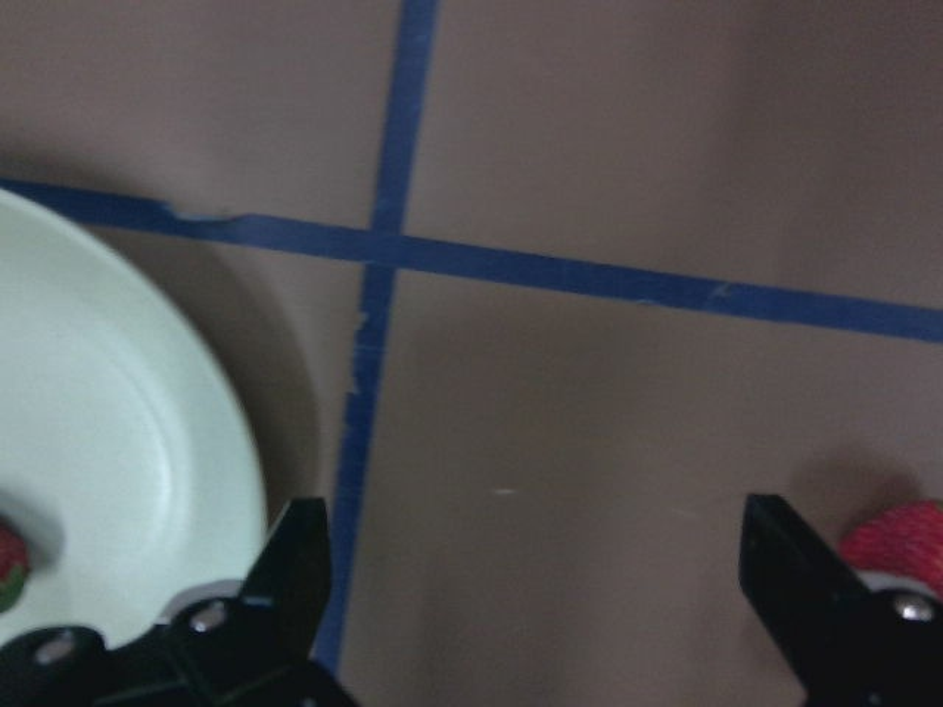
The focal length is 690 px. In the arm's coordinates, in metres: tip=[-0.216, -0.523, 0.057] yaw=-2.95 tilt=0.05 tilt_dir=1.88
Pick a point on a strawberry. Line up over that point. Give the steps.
Strawberry: pixel (15, 560)
Where the gripper would land: (523, 427)
Gap right in the picture ≈ -0.164 m
Gap up in the picture ≈ -0.042 m
Picture right, in the arm's axes = (cos(yaw), sin(yaw)) = (cos(-2.95), sin(-2.95)) = (-0.982, -0.190)
Picture up, in the arm's axes = (-sin(yaw), cos(yaw)) = (0.190, -0.982)
Move = gap right × picture right + gap up × picture up = -0.164 × (-0.982, -0.190) + (-0.042) × (0.190, -0.982) = (0.153, 0.072) m
Target = tip + move = (-0.216, -0.523) + (0.153, 0.072) = (-0.063, -0.451) m
Length of the move = √(0.153² + 0.072²) = 0.169 m
Lined up already (within 0.02 m)? 0.169 ≥ 0.02, so no
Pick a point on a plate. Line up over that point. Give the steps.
Plate: pixel (133, 494)
Where the gripper would land: (523, 427)
Gap right in the picture ≈ -0.124 m
Gap up in the picture ≈ -0.020 m
Picture right, in the arm's axes = (cos(yaw), sin(yaw)) = (cos(-2.95), sin(-2.95)) = (-0.982, -0.190)
Picture up, in the arm's axes = (-sin(yaw), cos(yaw)) = (0.190, -0.982)
Move = gap right × picture right + gap up × picture up = -0.124 × (-0.982, -0.190) + (-0.020) × (0.190, -0.982) = (0.118, 0.043) m
Target = tip + move = (-0.216, -0.523) + (0.118, 0.043) = (-0.098, -0.480) m
Length of the move = √(0.118² + 0.043²) = 0.126 m
Lined up already (within 0.02 m)? 0.126 ≥ 0.02, so no
